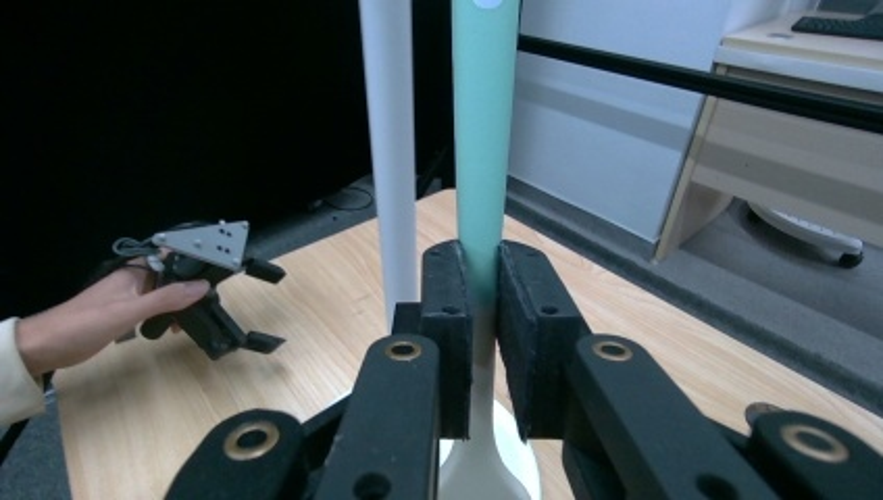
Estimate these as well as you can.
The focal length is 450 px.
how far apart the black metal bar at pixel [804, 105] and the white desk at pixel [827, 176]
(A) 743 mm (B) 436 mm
(B)
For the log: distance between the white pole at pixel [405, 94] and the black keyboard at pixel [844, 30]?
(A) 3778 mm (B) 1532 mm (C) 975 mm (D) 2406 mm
(B)
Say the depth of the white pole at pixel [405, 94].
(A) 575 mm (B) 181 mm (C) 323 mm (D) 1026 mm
(B)
